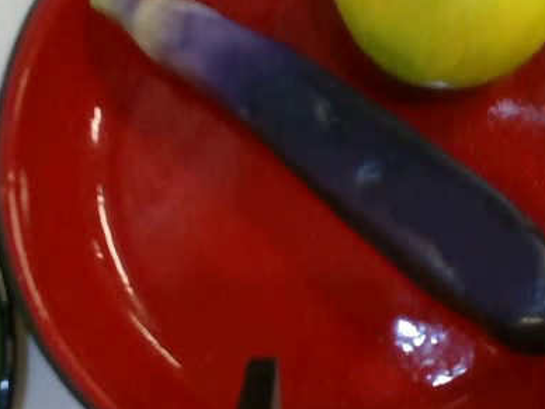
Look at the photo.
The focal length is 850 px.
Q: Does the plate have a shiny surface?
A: Yes, bright reflections show on the plate.
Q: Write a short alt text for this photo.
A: A long purple eggplant and a rounded yellow-green item on a glossy red plate.
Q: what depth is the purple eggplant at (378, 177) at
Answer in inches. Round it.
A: 11 inches
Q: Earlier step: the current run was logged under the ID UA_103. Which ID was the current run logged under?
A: UA_103
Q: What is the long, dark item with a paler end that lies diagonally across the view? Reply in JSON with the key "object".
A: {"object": "eggplant"}
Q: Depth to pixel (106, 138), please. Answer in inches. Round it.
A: 13 inches
